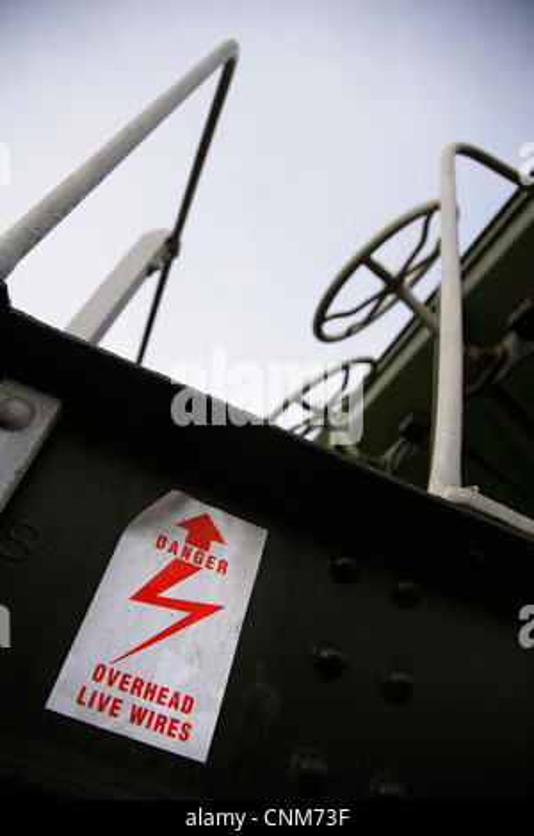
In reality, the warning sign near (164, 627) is 0.117 meters wide.
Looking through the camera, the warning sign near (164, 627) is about 0.486 meters away.
